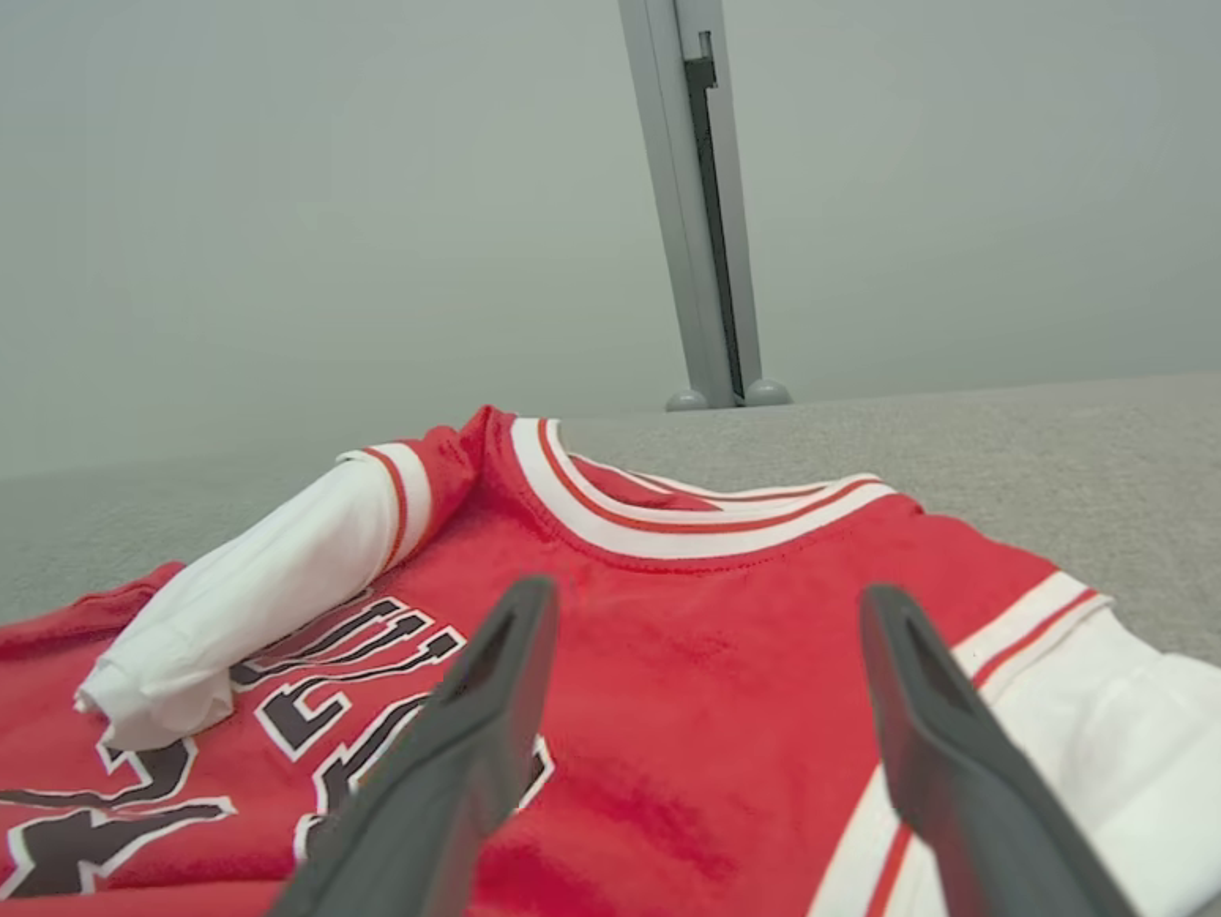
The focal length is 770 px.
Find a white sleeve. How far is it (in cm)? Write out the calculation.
Pixel: (303, 557)
Edges: (201, 558), (276, 638)
Apparent size = sqrt((276 - 201)^2 + (638 - 558)^2) = 110 px
Real size: about 3.4 cm
Distance from the camera = focal length * real size / apparent size = 770 * 3.4 / 110 = 23.8 cm
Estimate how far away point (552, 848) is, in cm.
16.8
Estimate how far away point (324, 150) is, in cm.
59.5
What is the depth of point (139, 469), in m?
0.44
